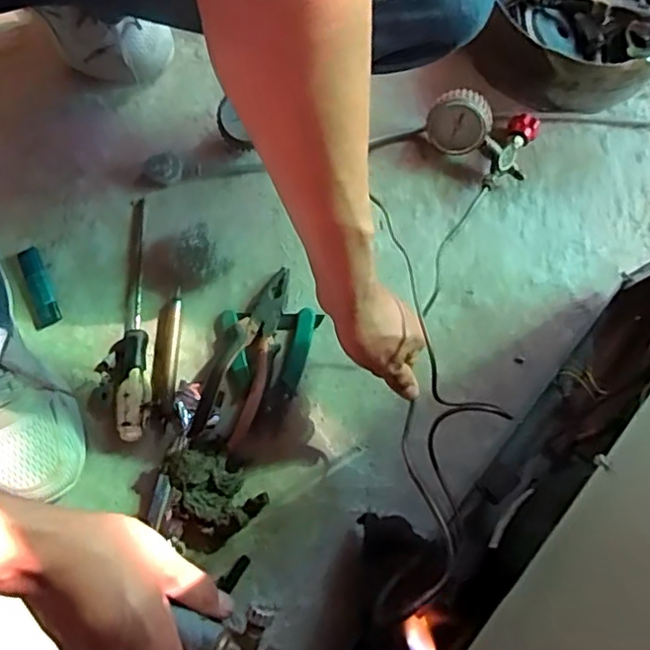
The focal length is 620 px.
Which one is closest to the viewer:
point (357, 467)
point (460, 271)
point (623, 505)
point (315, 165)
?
point (315, 165)

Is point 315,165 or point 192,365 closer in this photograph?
point 315,165

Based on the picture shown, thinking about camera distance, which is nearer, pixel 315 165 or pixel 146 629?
pixel 146 629

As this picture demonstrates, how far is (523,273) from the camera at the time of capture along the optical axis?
2.265 ft

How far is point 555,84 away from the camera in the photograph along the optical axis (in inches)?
27.19

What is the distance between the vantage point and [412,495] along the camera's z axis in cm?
61.3

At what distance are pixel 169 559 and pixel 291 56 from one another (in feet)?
1.007

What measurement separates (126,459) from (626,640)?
23.61 inches

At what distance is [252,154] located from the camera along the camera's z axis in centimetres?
67.8

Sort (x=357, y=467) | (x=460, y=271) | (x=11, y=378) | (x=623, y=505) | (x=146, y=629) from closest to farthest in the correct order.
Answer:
(x=146, y=629), (x=11, y=378), (x=357, y=467), (x=460, y=271), (x=623, y=505)

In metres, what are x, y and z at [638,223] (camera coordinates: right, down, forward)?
(0.346, -0.114, 0.724)

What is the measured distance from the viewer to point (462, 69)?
731 mm

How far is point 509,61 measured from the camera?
696 mm

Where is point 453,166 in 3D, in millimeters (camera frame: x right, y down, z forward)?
(142, -177, 702)

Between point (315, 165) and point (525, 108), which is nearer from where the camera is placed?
point (315, 165)

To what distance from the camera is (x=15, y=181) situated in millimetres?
661

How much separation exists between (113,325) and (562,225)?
49.9 cm

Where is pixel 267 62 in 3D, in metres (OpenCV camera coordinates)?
(-0.034, -0.153, 0.354)

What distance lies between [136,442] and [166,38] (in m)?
0.448

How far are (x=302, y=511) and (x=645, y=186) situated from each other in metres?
0.526

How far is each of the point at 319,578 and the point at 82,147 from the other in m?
0.526

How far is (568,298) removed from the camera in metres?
0.691

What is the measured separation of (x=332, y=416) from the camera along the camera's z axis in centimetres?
62.6
